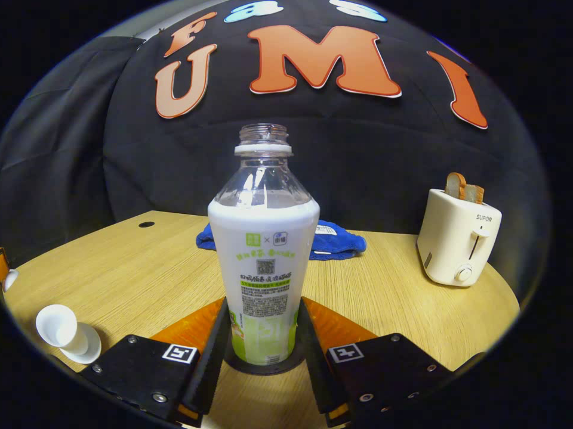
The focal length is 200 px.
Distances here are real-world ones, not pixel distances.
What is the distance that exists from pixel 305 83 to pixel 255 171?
29.6 centimetres

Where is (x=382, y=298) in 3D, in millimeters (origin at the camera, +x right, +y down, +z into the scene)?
(112, 105, 175)

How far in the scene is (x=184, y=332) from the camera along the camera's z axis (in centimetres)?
7.0

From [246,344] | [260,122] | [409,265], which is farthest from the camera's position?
[260,122]

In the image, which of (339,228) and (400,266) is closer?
(400,266)

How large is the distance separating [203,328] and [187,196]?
415mm

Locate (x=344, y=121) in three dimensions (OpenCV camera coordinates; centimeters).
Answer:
(9.9, -17.0, 26.2)

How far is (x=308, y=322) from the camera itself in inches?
3.65

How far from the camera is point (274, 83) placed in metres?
0.255

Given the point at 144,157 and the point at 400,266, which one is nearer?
the point at 400,266

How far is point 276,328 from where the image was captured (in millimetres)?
78

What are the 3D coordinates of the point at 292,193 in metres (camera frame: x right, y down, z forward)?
(0.002, -0.008, 0.067)

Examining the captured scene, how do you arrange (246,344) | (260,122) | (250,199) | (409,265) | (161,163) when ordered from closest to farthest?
(250,199)
(246,344)
(409,265)
(260,122)
(161,163)

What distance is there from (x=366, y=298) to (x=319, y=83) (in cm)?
35.3

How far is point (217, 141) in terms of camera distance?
337 mm

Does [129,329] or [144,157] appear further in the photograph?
[144,157]

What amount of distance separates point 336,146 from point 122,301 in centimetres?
39.5

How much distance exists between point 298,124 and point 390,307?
32.2 cm

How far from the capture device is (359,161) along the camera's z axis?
288mm

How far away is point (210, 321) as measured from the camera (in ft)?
0.285

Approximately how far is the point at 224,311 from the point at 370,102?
0.352 m

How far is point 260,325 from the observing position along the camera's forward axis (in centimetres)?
7.5

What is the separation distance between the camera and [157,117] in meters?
0.340
